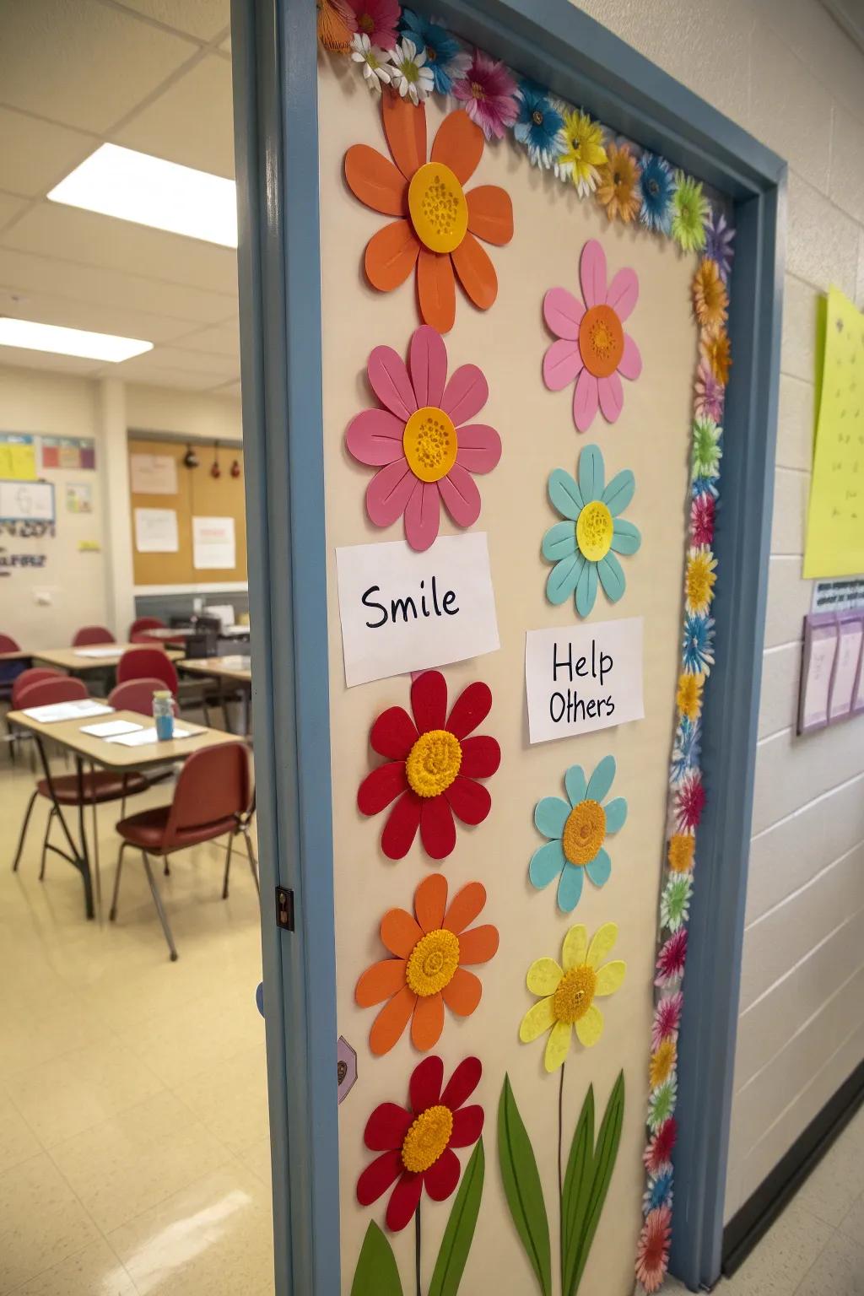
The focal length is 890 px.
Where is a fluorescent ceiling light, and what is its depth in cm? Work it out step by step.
Pixel: (153, 193)
Edges: (69, 174), (236, 214)
Span in pixels = √((236 − 69)² + (214 − 174)²) = 172 px
Physical span ≈ 85.0 cm
Depth = focal length × physical span / span in pixels = 890 × 85.0 / 172 = 439.8 cm
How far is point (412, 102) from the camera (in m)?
1.579
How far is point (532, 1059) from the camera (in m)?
2.060
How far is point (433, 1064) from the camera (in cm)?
183.1
